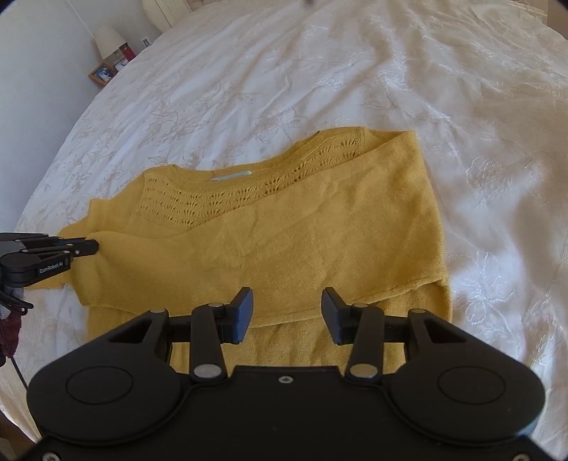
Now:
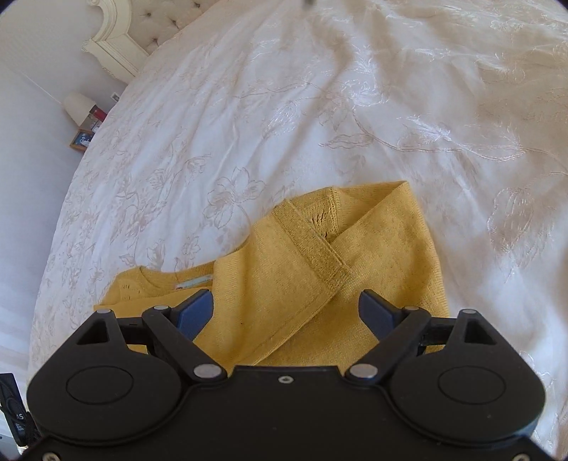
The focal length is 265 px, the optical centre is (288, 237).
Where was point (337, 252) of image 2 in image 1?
[358, 164]
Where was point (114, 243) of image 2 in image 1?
[141, 149]
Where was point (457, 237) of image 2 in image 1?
[444, 173]
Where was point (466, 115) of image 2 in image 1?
[463, 110]
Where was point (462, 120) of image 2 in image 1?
[460, 112]
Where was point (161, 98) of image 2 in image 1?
[207, 47]
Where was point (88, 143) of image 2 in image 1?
[108, 76]
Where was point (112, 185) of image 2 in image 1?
[144, 107]
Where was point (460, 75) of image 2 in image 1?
[466, 87]
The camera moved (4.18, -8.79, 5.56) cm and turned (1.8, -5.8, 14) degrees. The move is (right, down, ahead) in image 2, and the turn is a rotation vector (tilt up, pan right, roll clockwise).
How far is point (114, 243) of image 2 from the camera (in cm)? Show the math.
Same point in image 1: (141, 149)
Lens distortion: too large to triangulate
Depth ≈ 36.4 cm
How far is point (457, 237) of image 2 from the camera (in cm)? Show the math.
Same point in image 1: (444, 173)
Lens distortion: too large to triangulate
Depth ≈ 14.0 cm
